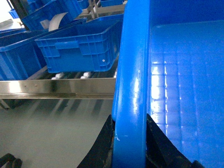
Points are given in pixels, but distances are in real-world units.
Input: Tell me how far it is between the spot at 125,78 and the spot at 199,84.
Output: 19.1 cm
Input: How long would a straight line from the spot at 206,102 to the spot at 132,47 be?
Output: 18.5 cm
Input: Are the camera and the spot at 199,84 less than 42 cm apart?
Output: yes
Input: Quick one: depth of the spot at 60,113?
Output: 99.9 cm
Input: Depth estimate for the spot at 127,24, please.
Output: 9.0 cm
